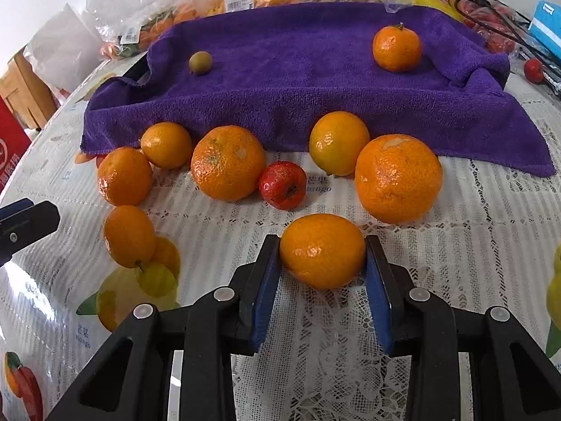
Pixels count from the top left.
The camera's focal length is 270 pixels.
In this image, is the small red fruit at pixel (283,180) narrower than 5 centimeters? yes
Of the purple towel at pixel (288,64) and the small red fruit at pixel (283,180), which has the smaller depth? the small red fruit
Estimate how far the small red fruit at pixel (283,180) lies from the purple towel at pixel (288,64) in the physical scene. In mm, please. 153 millimeters
